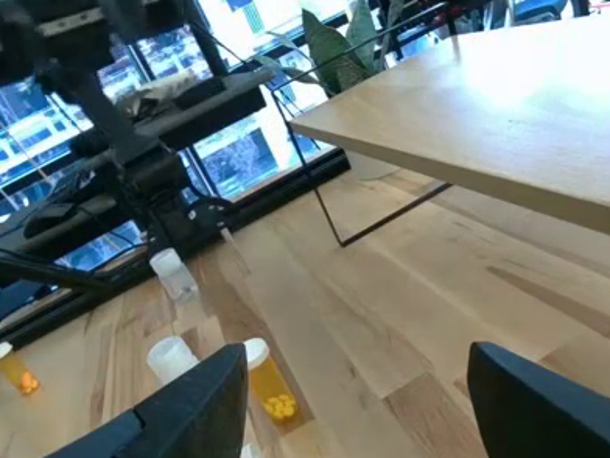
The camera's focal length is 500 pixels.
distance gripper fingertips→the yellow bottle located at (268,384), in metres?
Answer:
0.242 m, roughly.
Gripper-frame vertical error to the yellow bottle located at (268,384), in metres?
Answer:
It's 0.132 m down.
